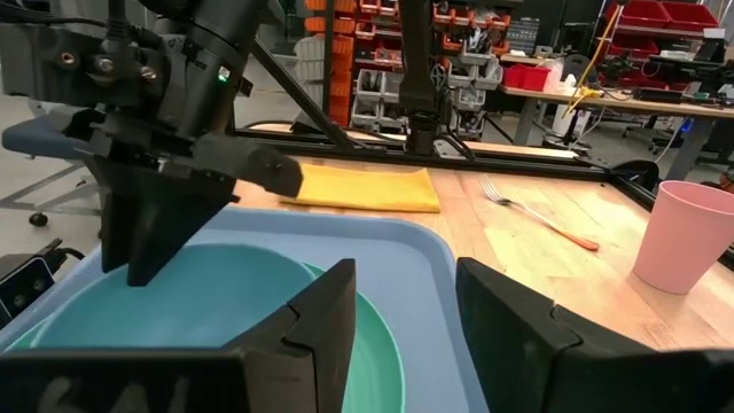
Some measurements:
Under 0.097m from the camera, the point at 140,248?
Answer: No
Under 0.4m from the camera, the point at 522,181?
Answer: No
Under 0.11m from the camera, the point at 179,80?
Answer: No
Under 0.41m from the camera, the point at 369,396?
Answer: Yes
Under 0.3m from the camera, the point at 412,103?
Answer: No
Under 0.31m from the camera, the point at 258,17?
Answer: Yes
